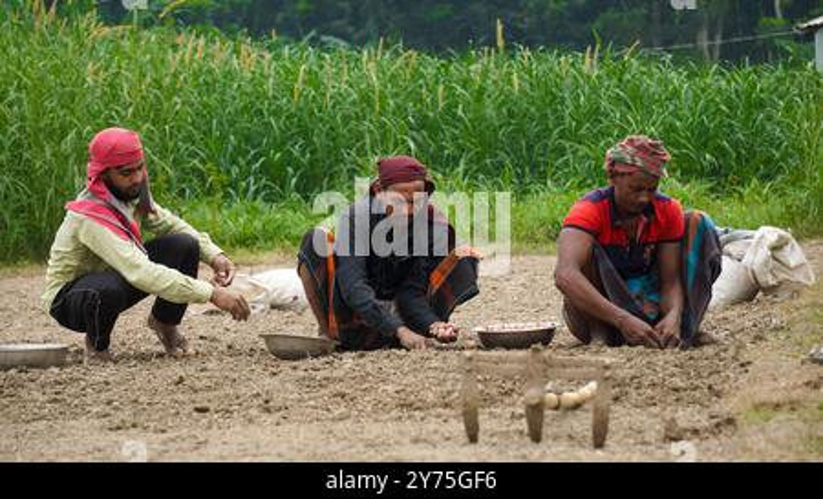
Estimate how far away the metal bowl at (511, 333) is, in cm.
1525.8
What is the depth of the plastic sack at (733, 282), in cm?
1859.4
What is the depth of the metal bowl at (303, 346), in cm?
1551.6
